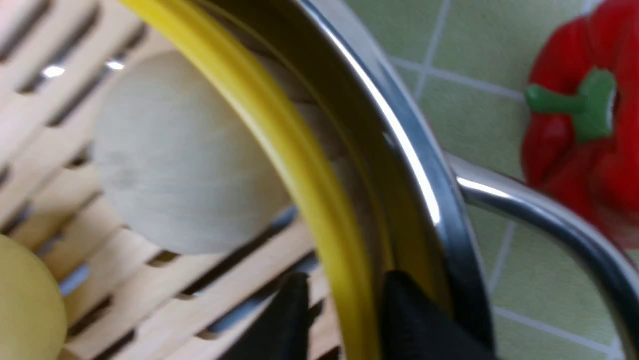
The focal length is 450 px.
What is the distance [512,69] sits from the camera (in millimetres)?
164

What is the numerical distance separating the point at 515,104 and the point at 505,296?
0.232 ft

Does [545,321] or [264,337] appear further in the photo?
[545,321]

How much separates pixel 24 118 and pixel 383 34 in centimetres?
12.7

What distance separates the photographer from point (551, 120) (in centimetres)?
15.5

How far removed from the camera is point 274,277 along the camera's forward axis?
130 millimetres

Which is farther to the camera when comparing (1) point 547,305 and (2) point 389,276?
(1) point 547,305

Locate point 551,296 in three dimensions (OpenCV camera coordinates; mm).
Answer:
(81, 39, 166)

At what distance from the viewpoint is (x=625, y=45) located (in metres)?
0.123

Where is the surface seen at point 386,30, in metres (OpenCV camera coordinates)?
(0.022, -0.061, 0.176)

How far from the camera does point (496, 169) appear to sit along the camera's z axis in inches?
6.59

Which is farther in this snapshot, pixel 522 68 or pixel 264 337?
pixel 522 68

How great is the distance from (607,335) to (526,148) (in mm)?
73

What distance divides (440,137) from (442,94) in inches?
0.63

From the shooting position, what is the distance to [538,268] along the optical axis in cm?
16.6

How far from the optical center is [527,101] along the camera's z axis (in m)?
0.162

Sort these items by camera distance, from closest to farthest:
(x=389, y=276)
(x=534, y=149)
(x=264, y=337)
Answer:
(x=264, y=337), (x=389, y=276), (x=534, y=149)

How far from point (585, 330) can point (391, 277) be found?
0.102m

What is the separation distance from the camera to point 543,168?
0.525 ft

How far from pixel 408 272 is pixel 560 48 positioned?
9.8 cm

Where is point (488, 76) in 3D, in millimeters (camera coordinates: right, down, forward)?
(58, -41, 166)

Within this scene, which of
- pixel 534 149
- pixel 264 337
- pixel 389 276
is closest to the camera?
pixel 264 337

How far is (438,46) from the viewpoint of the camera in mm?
171
